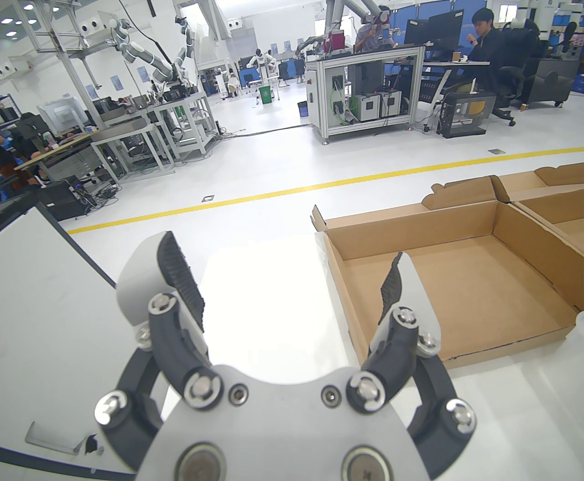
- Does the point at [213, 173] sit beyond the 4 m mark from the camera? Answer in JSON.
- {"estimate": false}
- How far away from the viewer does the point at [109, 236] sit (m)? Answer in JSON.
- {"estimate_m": 2.03}
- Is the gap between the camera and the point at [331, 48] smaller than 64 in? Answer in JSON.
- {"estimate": false}
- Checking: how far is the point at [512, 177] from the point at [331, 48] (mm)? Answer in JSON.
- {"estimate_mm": 2778}
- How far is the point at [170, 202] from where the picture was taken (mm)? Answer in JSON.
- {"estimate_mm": 2361}
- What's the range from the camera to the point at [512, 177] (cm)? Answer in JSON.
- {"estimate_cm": 57}
